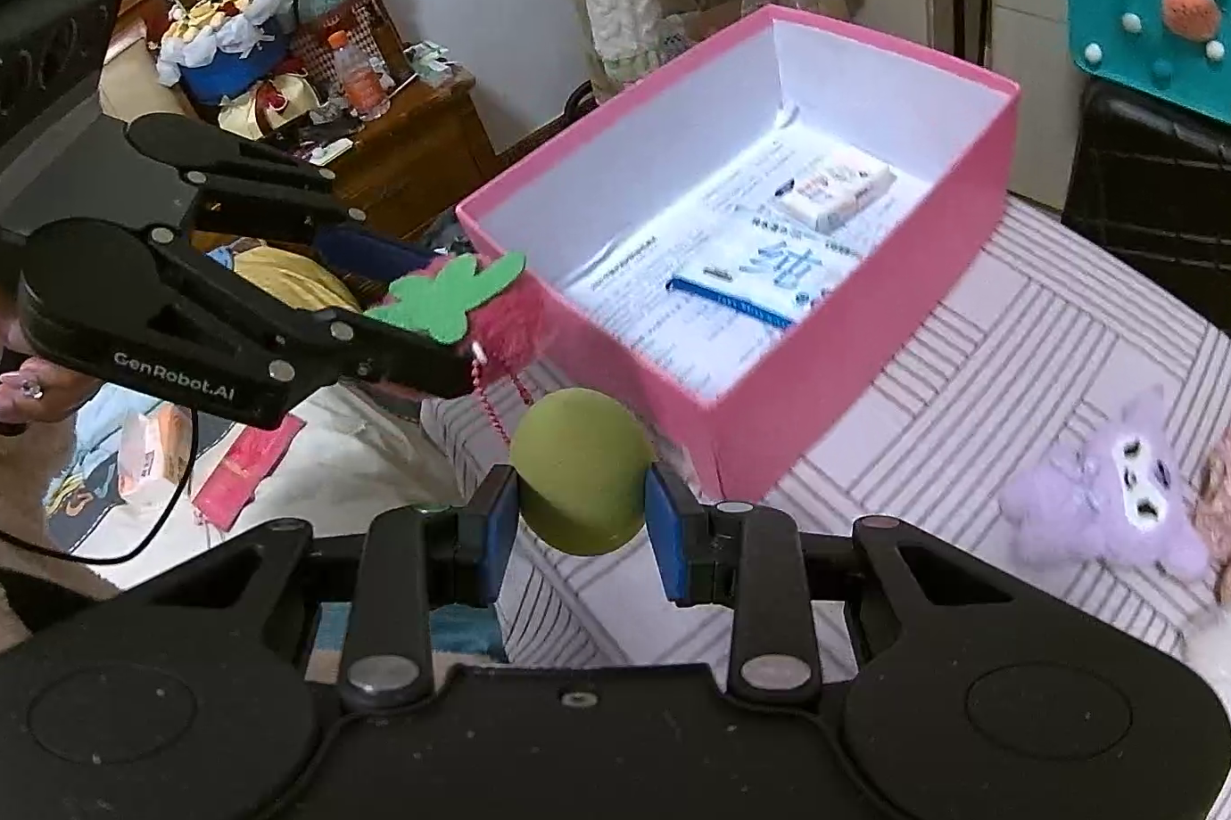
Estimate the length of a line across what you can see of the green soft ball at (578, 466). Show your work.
Physical span ≈ 3.7 cm
Edges: (566, 552), (590, 390)
Apparent span = √((590 - 566)² + (552 - 390)²) = 164 px
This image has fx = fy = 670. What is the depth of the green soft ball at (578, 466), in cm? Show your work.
Distance = focal length · physical span / apparent span = 670 · 3.7 / 164 = 15.1 cm
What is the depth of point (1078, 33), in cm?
60.7
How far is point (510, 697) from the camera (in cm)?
5.4
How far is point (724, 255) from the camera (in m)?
0.41
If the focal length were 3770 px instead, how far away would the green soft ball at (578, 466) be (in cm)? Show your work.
Distance = focal length · physical span / apparent span = 3770 · 3.7 / 164 = 85.1 cm
